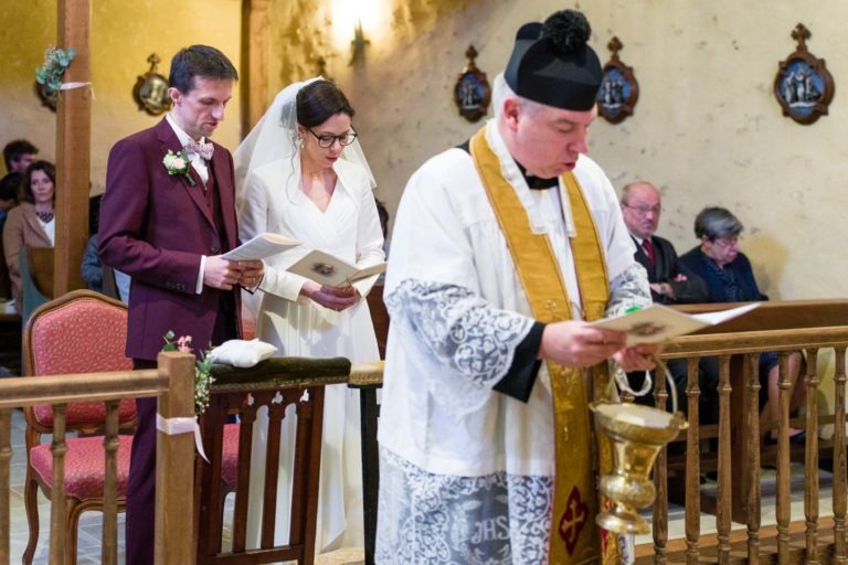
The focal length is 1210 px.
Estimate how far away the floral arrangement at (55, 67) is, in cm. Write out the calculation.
Opposite edges: (66, 48), (48, 91)
Real size ≈ 21.8 cm
Size in pixels = sqrt((66 - 48)^2 + (91 - 48)^2) = 47 px
Depth = focal length * real size / size in pixels = 1210 * 21.8 / 47 = 561.2 cm
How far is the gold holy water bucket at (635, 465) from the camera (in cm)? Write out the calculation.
Opposite edges: (640, 404), (640, 534)
Real size ≈ 27.6 cm
Size in pixels = 534 - 404 = 130 px
Depth = focal length * real size / size in pixels = 1210 * 27.6 / 130 = 256.9 cm
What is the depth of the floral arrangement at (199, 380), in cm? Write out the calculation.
Opposite edges: (168, 331), (207, 408)
Real size ≈ 23.4 cm
Size in pixels = sqrt((207 - 168)^2 + (408 - 331)^2) = 86 px
Depth = focal length * real size / size in pixels = 1210 * 23.4 / 86 = 329.2 cm
